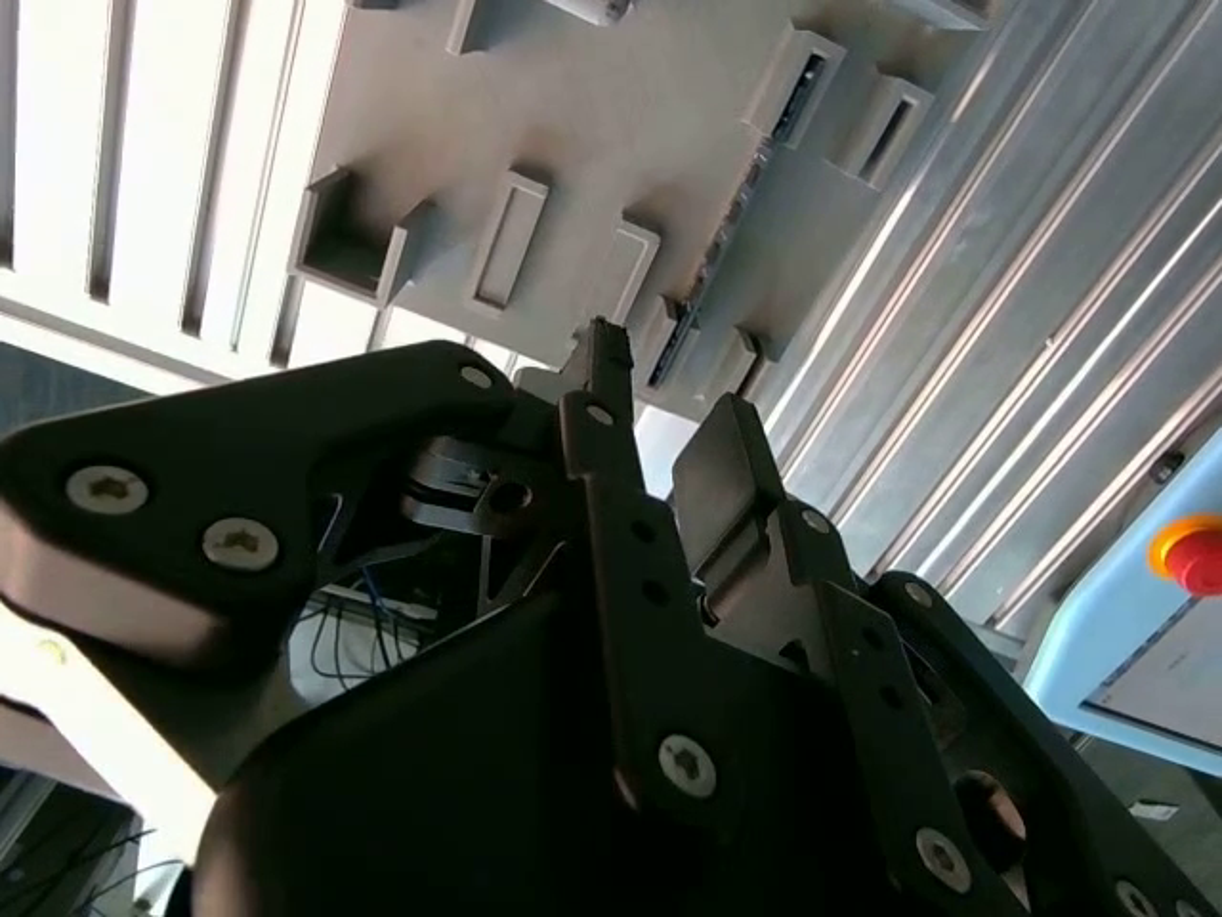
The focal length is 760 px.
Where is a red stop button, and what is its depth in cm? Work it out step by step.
Location: (1194, 558)
Edges: (1193, 533), (1193, 593)
Apparent span = 593 - 533 = 60 px
Physical span ≈ 2.7 cm
Depth = focal length · physical span / apparent span = 760 · 2.7 / 60 = 34.2 cm
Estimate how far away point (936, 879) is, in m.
0.07
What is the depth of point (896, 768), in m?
0.08
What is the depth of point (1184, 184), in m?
0.30
